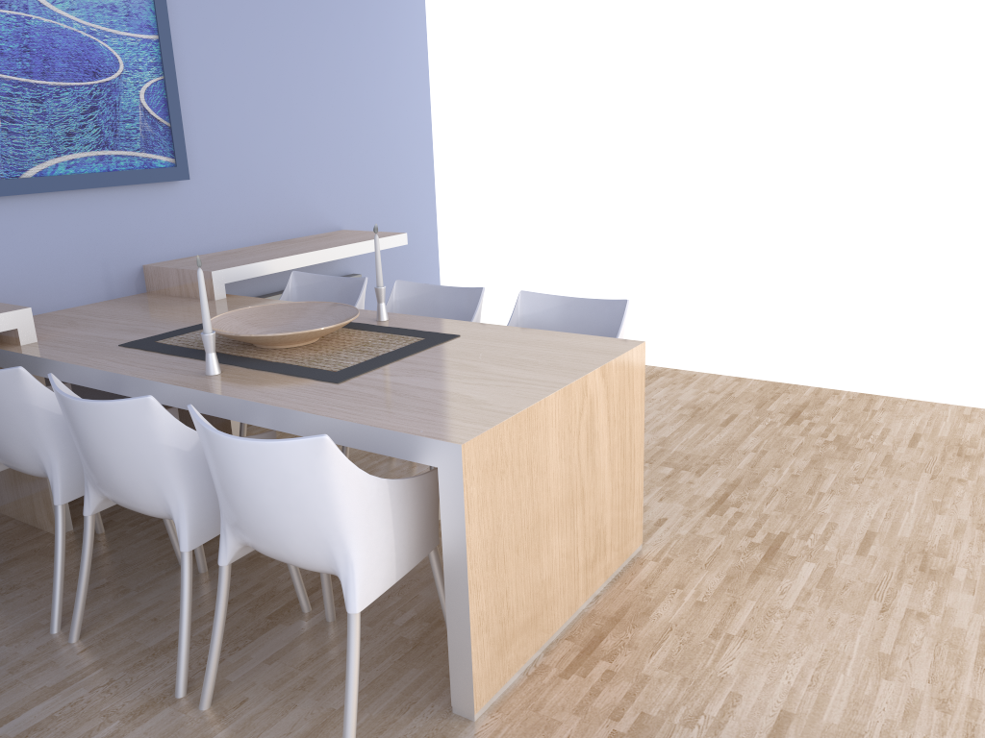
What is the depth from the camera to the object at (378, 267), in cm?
304.5
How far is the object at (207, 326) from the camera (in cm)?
243.8
